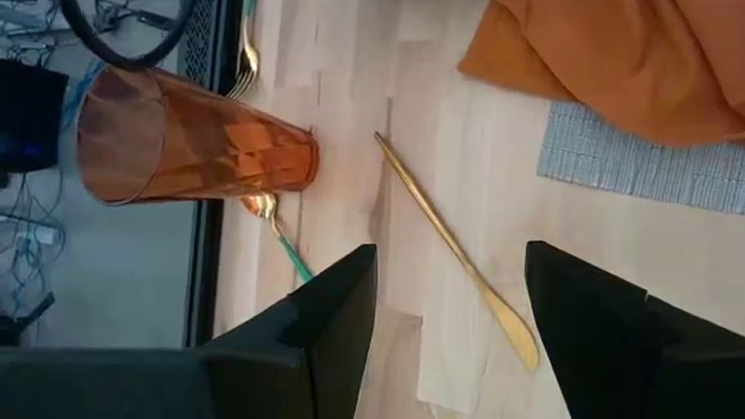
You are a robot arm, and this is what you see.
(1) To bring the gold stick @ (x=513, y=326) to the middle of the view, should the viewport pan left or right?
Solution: right
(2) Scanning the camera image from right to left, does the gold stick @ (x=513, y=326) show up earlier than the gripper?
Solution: yes
